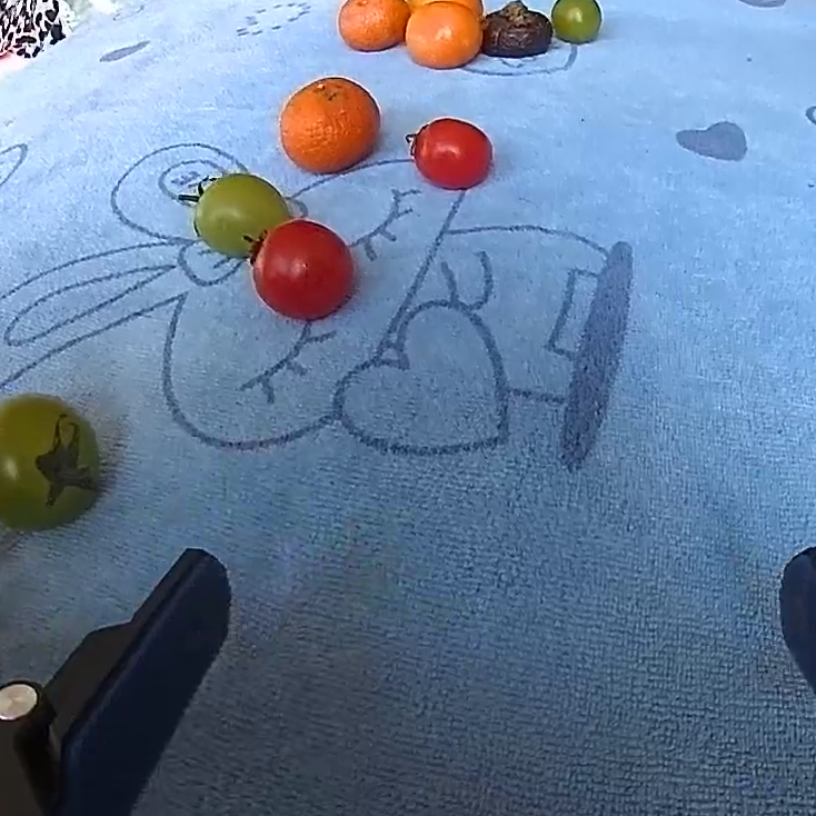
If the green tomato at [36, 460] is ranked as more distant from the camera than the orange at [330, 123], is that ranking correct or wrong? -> wrong
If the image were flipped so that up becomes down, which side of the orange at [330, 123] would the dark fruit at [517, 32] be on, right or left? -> right
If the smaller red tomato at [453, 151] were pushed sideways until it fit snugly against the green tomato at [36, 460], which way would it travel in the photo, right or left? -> left
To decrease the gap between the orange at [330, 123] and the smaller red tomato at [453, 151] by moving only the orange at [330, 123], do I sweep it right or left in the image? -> right
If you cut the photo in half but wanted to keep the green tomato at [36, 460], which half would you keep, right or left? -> left
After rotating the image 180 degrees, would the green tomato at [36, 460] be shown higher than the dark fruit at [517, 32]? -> yes
